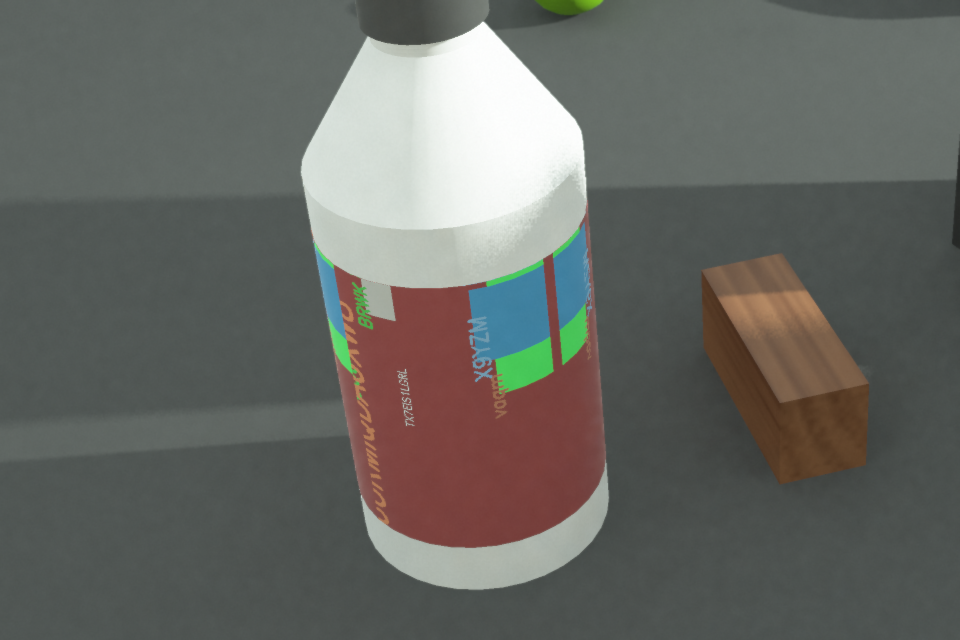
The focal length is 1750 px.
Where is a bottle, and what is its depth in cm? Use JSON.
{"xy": [460, 299], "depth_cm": 40.2}
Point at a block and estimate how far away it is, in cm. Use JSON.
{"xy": [784, 368], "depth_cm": 47.3}
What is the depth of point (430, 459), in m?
0.432
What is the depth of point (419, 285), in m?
0.400
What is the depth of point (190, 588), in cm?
46.8
